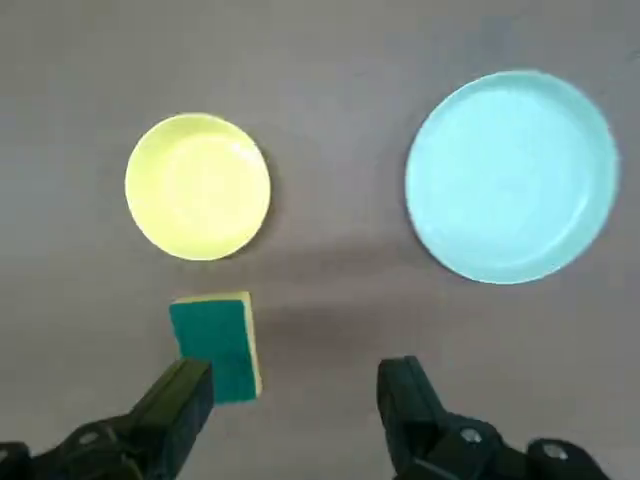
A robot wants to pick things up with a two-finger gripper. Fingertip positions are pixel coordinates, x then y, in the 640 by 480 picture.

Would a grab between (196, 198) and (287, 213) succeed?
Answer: Yes

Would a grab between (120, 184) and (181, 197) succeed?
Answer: Yes

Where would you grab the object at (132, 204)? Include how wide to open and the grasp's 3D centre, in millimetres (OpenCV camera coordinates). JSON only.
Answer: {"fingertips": [[205, 196], [271, 142]], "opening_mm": 77, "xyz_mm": [-76, -67, 348]}

